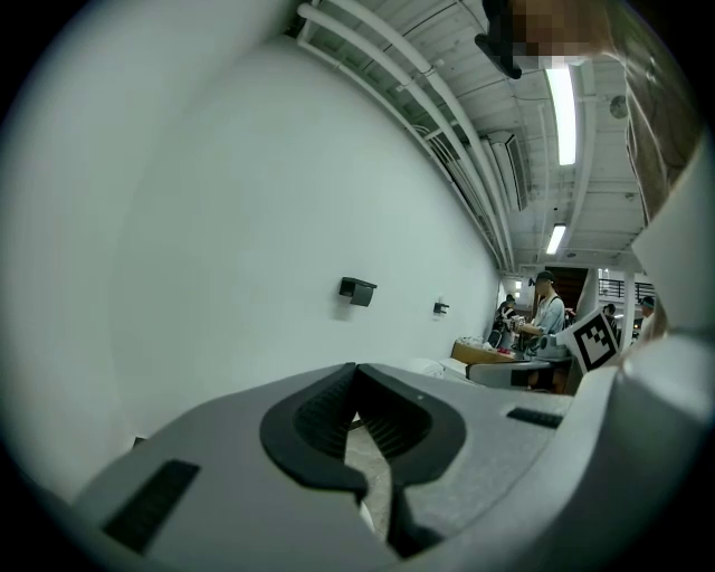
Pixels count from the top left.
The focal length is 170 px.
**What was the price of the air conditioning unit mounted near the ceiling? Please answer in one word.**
Unknown

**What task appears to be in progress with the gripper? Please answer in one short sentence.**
No clear task is visible, as the gripper is simply facing a wall with its jaws empty.

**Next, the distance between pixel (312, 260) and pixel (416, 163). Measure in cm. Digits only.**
134.7

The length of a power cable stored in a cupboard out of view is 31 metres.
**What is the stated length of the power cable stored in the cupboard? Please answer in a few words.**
31 metres

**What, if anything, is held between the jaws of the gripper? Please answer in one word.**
Nothing

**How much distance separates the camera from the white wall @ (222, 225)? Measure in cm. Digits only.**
55.2

